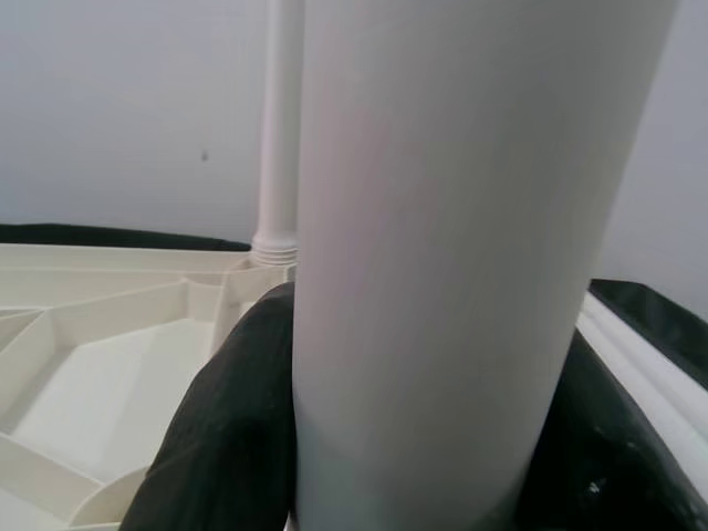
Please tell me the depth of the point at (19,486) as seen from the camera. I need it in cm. Roughly 19.4 centimetres from the viewpoint.
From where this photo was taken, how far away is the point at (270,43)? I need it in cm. It's about 36.7 centimetres away.
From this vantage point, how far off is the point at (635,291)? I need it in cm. 50.4 centimetres from the camera.
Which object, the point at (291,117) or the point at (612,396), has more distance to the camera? Probably the point at (291,117).
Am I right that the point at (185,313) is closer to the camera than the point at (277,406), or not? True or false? False.
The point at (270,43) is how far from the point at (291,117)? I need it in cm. Straight line: 6.1 centimetres.
